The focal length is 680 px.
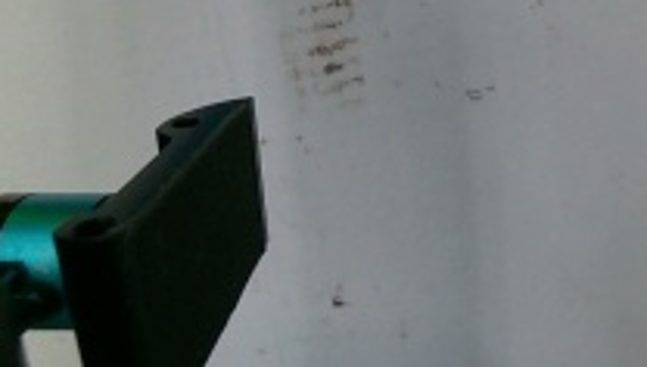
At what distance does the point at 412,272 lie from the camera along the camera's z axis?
38.8 cm

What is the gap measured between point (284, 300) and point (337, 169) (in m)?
0.09

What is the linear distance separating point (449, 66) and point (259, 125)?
115 mm

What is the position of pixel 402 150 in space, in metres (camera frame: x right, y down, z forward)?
(0.045, -0.018, 0.377)

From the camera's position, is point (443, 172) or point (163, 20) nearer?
point (443, 172)

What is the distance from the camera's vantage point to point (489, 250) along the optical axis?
1.221 ft

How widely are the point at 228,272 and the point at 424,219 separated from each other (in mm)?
289

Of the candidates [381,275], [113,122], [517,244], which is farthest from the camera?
[113,122]

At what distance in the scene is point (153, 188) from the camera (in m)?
0.08

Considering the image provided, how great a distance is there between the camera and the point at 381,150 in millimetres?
380

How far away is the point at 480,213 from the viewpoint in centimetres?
37.0

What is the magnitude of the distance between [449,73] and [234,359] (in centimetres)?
21.5

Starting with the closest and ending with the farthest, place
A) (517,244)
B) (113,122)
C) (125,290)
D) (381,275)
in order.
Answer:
(125,290), (517,244), (381,275), (113,122)

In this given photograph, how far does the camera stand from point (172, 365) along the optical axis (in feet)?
0.28

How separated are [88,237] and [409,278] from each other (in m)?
0.33

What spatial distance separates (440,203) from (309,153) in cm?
8.0

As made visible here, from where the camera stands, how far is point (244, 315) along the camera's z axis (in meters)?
0.42

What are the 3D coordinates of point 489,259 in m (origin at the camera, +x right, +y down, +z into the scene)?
(0.093, 0.043, 0.373)

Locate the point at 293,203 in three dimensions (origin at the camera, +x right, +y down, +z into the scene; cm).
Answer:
(-1.5, 1.1, 40.2)

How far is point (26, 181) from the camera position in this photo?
45.3 centimetres

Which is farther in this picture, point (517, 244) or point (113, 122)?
point (113, 122)

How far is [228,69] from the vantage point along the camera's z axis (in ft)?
1.31

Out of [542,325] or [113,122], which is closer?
[542,325]
